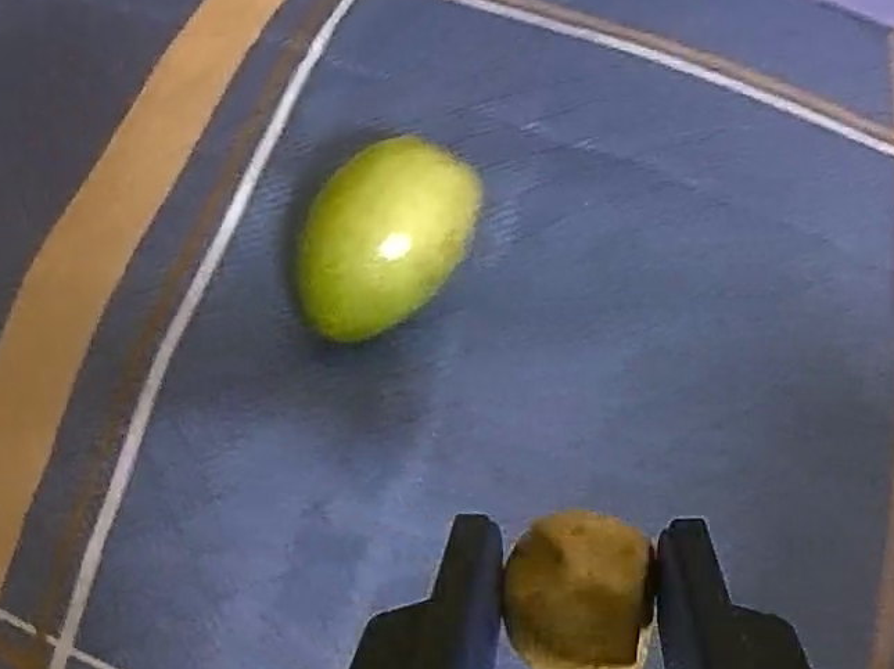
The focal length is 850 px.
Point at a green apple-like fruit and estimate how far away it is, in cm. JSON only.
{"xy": [388, 225], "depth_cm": 18.4}
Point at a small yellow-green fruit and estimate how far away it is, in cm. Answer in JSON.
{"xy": [573, 582], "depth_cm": 11.0}
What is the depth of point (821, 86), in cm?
27.5
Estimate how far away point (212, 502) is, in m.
0.175
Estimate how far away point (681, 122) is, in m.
0.252
